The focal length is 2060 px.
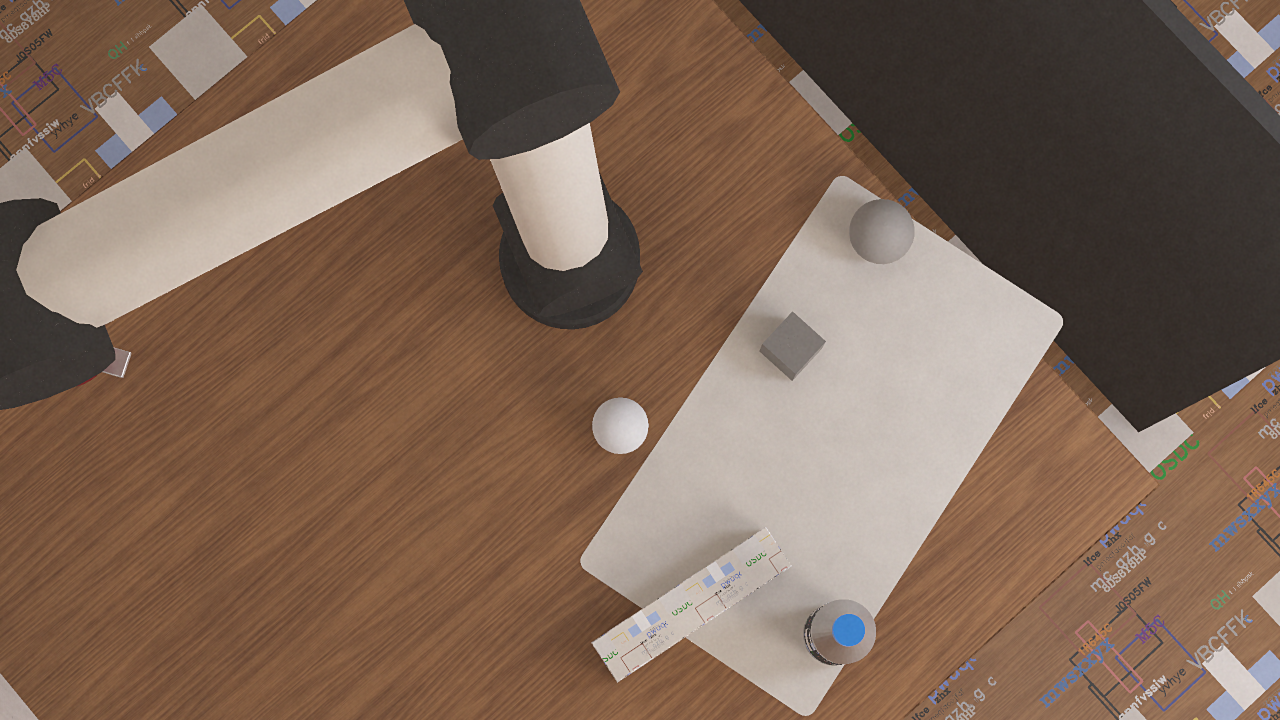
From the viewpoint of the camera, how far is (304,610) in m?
2.075

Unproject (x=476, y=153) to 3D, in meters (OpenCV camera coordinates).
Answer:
(-0.110, -0.139, 1.392)

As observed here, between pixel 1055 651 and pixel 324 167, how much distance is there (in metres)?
1.867

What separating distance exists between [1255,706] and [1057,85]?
1.106 metres

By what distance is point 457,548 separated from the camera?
6.845ft

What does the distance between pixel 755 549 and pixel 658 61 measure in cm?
52.6

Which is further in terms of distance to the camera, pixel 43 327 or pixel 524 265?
pixel 524 265

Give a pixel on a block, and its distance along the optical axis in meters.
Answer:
[792, 346], 2.075 meters

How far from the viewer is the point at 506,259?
2099 mm

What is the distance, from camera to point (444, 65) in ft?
4.480

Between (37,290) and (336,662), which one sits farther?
(336,662)

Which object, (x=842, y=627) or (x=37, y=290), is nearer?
(x=37, y=290)

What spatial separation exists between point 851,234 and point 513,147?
2.454ft

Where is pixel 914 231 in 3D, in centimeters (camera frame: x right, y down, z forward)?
(28.0, -13.1, 210.2)

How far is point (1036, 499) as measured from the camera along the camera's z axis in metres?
2.099

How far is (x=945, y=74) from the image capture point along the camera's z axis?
8.597 feet

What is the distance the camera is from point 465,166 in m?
2.151

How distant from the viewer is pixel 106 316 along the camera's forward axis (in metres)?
1.464
